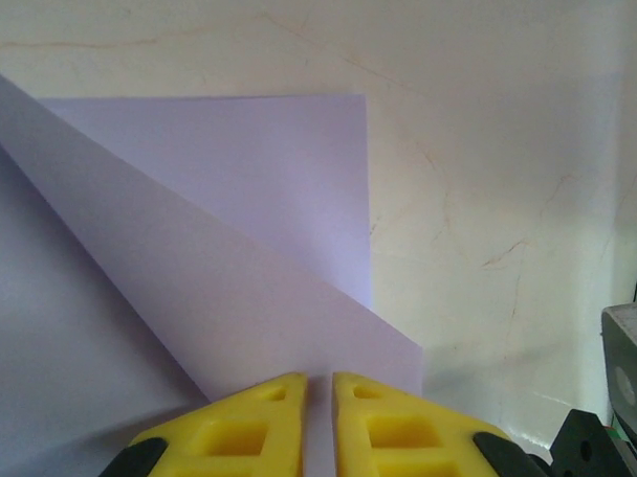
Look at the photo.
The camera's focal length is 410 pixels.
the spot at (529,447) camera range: 25.0 cm
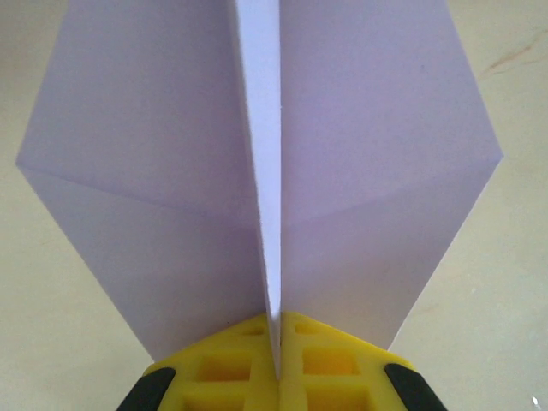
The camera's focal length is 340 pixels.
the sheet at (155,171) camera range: 10.3 cm
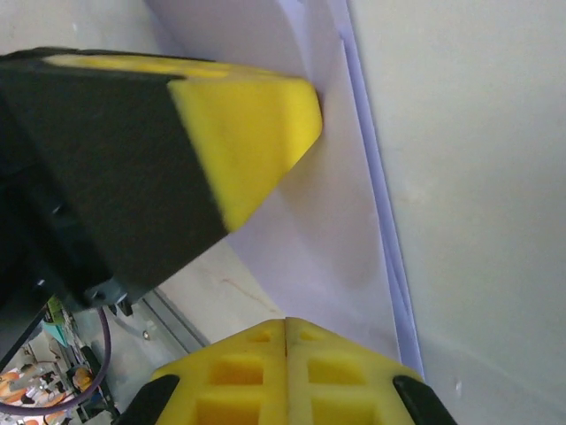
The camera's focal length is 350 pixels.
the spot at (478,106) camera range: 6.9 cm
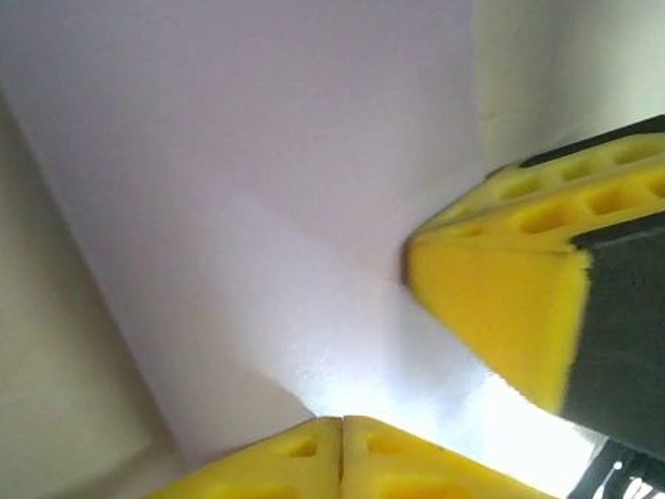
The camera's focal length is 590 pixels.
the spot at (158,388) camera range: 9.1 cm
